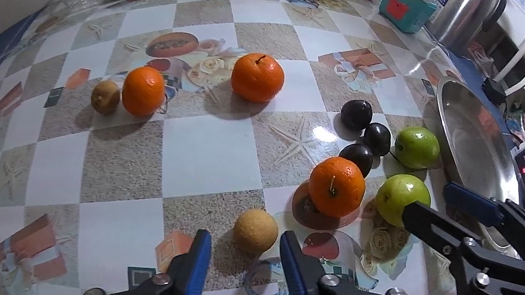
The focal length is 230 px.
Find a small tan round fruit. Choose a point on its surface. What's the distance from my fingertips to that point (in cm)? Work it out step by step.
Where the fingertips would meet: at (242, 235), depth ~ 13.1 cm
Small tan round fruit: at (254, 232), depth ~ 12.1 cm
Forward = object depth - fingertip depth = 12.1 - 13.1 = -1.0 cm
Right of the fingertips ~ 0.6 cm
Down from the fingertips ~ -0.4 cm
Straight-line distance = sqrt(forward**2 + right**2 + down**2) = sqrt((-1.0)**2 + 0.6**2 + (-0.4)**2) = 1.2 cm
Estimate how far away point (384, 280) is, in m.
0.135
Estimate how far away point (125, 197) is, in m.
0.142
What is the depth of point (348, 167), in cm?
12.7
